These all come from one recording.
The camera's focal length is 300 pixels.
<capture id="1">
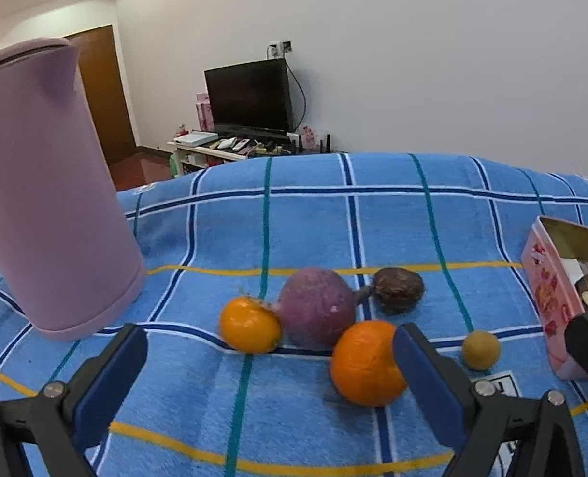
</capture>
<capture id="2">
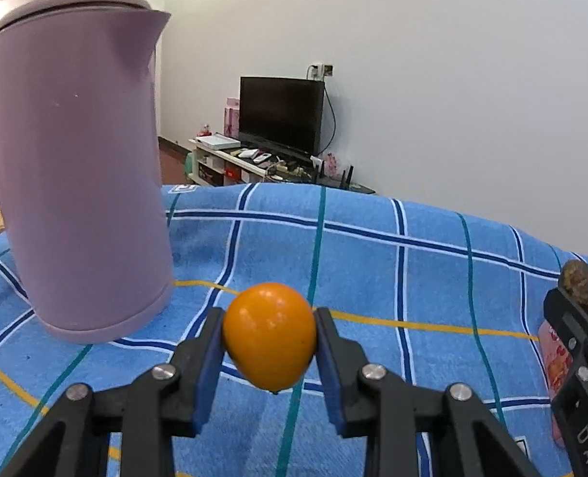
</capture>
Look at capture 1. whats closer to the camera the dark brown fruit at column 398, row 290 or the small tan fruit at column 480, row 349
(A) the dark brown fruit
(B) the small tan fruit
(B) the small tan fruit
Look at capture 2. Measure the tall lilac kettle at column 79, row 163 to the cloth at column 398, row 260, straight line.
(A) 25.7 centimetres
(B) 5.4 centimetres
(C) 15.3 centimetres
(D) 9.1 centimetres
(A) 25.7 centimetres
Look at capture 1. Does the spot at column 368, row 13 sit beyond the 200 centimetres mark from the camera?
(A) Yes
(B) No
(B) No
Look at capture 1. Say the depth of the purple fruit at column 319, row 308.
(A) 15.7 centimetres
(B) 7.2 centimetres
(A) 15.7 centimetres
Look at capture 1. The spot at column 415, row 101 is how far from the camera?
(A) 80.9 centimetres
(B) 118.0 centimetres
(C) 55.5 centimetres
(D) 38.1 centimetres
(B) 118.0 centimetres
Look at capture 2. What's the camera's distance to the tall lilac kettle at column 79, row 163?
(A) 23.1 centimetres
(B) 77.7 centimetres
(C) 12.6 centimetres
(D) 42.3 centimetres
(C) 12.6 centimetres
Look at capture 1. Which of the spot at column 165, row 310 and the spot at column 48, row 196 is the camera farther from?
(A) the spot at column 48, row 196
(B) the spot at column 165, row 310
(B) the spot at column 165, row 310
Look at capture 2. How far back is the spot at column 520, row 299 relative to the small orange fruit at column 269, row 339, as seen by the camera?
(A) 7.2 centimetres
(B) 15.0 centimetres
(B) 15.0 centimetres
